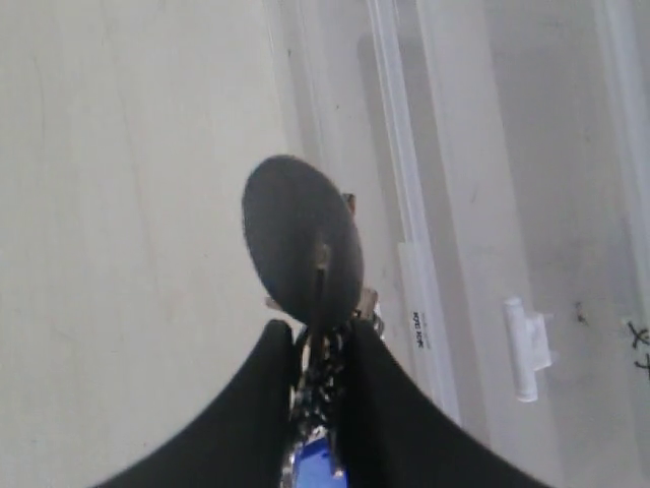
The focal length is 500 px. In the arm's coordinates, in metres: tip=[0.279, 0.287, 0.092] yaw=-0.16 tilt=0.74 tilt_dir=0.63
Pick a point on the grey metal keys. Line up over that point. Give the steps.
Grey metal keys: pixel (303, 255)
Where the gripper would land: (185, 328)
Offset right in the image ≈ -0.013 m, after correcting for the viewing angle (in raw pixels, the point is right of the landing spot)
Offset up in the image ≈ 0.022 m
Image right, in the arm's axes = (cos(yaw), sin(yaw)) = (cos(-0.16), sin(-0.16)) = (0.987, -0.159)
Image up, in the arm's axes = (-sin(yaw), cos(yaw)) = (0.159, 0.987)
Move = offset right * image right + offset up * image up = -0.013 * (0.987, -0.159) + 0.022 * (0.159, 0.987) = (-0.009, 0.024) m
Goal = tip + move = (0.279, 0.287) + (-0.009, 0.024) = (0.270, 0.311) m
Distance to move = sqrt((-0.009)^2 + 0.024^2) = 0.026 m
Lined up already (within 0.02 m)? 0.026 >= 0.02, so no
